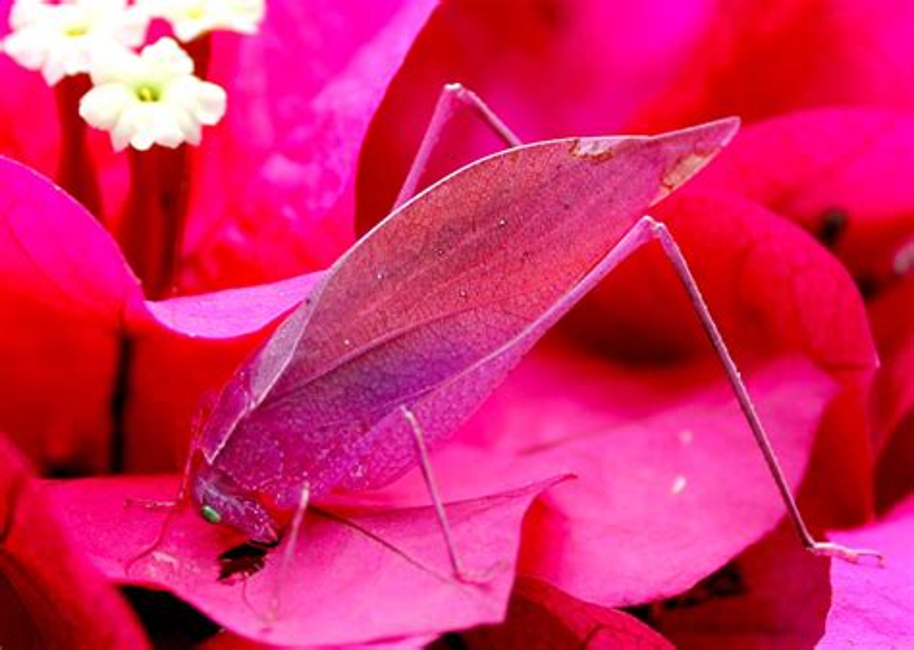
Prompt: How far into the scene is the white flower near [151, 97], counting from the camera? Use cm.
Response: around 17.0 cm

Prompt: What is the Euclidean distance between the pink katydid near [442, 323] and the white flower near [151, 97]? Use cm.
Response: around 2.8 cm

